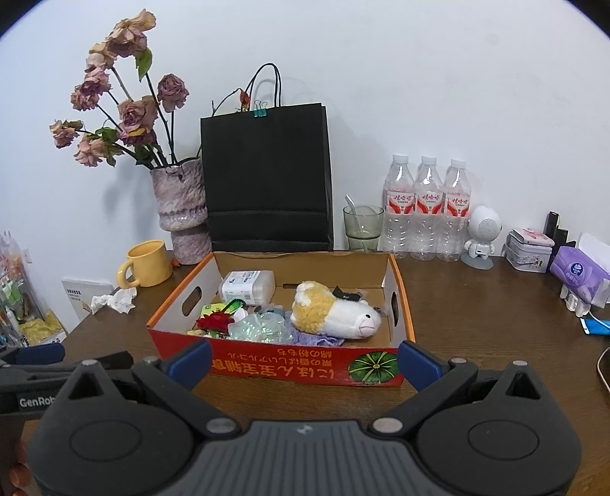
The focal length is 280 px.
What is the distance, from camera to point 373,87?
1.567 feet

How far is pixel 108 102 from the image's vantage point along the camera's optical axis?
551 millimetres

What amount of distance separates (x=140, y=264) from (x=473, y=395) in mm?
614

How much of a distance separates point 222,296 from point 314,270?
0.166 metres

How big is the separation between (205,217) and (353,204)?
334mm

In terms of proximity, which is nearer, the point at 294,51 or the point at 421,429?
the point at 421,429

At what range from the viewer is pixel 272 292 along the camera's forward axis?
0.496 m

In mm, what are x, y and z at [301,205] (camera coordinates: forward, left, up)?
(516, 8, 130)

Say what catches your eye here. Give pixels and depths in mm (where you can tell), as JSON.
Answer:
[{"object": "red flower", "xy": [215, 322], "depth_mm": 371}, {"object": "glass", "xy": [362, 227]}, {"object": "yellow mug", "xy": [147, 265], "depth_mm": 539}, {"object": "red cardboard box", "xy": [275, 366], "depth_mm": 316}, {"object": "clear plastic bag", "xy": [261, 328]}, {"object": "plush sheep", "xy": [336, 315], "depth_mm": 359}]

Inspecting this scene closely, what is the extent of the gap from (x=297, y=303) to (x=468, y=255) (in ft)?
1.464

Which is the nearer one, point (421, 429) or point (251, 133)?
point (421, 429)

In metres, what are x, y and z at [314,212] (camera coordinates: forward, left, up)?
(0.517, -0.016, 0.116)

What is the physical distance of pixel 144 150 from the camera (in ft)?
1.661

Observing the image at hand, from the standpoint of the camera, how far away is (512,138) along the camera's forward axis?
1.499 feet

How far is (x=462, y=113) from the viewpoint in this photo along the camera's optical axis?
1.518ft

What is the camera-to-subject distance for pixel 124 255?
2.676 ft

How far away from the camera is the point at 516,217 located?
0.544 metres

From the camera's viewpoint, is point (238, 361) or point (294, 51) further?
point (294, 51)
